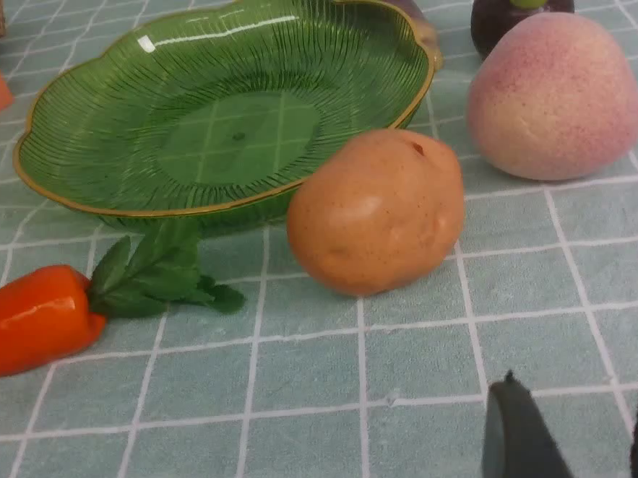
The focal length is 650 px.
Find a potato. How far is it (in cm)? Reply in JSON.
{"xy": [373, 209], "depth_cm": 26.1}
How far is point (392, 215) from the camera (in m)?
0.26
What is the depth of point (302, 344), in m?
0.29
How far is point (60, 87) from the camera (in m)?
0.43
